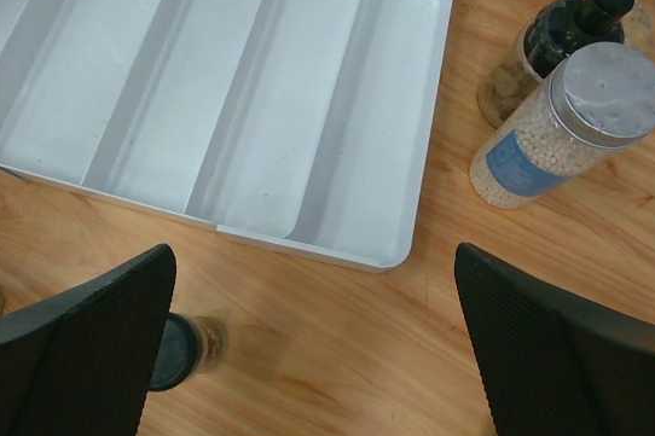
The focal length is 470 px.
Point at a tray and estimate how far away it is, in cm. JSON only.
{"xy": [222, 74], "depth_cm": 40.1}
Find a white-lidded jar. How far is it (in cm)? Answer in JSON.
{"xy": [598, 104], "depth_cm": 24.0}
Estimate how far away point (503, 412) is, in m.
0.113
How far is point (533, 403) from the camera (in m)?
0.097
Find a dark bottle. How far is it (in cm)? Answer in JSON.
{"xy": [578, 21], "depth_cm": 28.6}
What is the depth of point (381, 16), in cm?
42.1
